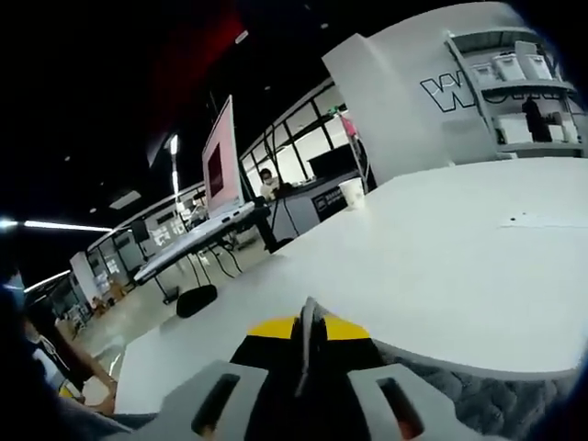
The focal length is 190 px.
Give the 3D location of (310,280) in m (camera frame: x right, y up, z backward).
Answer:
(0.007, -0.073, -0.276)

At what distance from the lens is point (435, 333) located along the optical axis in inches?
4.30

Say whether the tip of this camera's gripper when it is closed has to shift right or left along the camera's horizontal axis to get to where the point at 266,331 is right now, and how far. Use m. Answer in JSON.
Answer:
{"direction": "left", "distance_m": 0.030}

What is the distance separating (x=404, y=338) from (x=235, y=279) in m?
0.350

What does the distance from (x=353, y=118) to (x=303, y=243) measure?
2425 millimetres

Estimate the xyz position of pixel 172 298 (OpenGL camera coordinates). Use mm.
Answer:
(-2230, -1136, -2541)

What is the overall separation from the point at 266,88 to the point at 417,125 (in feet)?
7.433

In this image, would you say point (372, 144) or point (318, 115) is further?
point (318, 115)

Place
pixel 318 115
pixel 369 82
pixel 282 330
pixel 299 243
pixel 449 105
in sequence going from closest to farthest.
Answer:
pixel 282 330
pixel 299 243
pixel 449 105
pixel 369 82
pixel 318 115

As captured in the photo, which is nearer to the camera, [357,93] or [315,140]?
[357,93]

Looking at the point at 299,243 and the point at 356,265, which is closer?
the point at 356,265

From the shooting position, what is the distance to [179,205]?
15.792 ft

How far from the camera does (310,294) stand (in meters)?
0.243

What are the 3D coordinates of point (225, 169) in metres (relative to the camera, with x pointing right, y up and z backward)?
(-0.175, 0.133, -0.384)

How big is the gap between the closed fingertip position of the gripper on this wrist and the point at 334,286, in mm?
114

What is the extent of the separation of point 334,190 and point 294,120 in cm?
259.0

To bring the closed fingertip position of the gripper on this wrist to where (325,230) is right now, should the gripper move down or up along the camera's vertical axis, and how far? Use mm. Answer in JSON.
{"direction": "up", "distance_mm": 56}

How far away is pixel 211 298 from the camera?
0.322m

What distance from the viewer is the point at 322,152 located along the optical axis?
146.33 inches

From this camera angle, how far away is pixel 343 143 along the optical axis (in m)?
3.288

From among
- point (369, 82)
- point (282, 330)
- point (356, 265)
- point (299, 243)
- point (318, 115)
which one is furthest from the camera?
point (318, 115)

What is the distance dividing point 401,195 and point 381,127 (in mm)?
2022

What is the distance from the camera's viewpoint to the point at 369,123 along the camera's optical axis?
6.898ft

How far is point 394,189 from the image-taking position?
2.030ft

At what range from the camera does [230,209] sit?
0.395m

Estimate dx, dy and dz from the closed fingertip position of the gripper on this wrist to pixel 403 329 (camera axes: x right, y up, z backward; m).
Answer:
(0.071, -0.027, -0.004)

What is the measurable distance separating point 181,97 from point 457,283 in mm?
598
